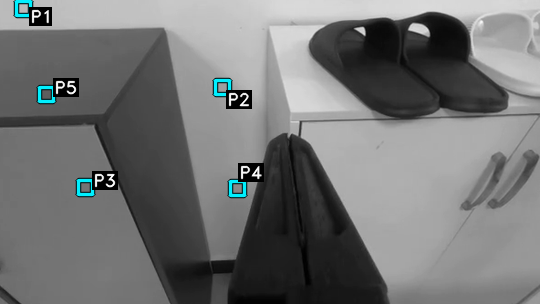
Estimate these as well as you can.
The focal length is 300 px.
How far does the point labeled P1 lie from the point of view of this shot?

51.3 cm

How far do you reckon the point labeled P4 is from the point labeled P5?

55.1 cm

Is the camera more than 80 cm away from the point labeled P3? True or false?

false

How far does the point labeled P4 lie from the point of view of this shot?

83.3 cm

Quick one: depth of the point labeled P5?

33.5 cm

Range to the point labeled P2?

63.2 cm

